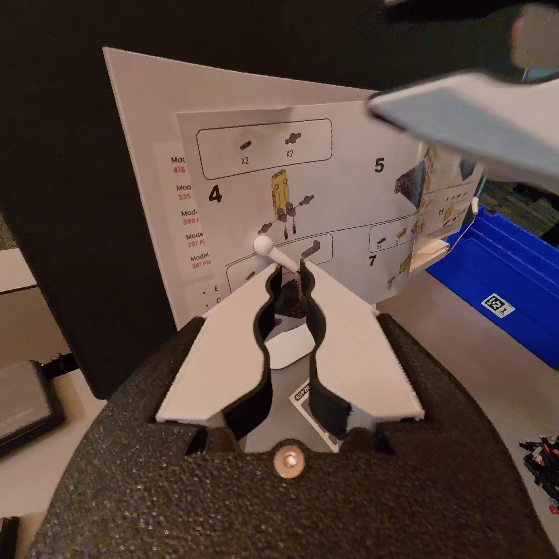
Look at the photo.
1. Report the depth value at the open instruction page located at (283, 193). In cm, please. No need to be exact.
14 centimeters, roughly.
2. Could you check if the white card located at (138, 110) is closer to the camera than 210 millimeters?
yes
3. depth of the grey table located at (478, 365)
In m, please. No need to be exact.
Looks like 0.39 meters.
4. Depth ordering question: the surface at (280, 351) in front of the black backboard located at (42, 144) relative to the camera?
no
